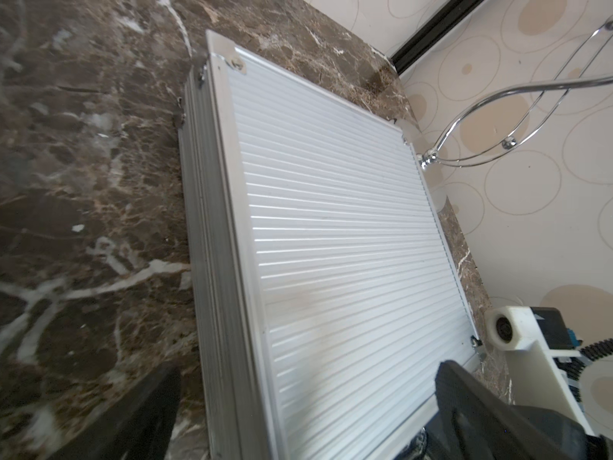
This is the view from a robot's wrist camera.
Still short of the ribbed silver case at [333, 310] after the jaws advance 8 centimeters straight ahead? No.
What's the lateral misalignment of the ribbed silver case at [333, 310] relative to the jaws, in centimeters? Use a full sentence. Centering the tool tip on the ribbed silver case at [333, 310] calls for a sideways translation of 1.3 centimeters right.
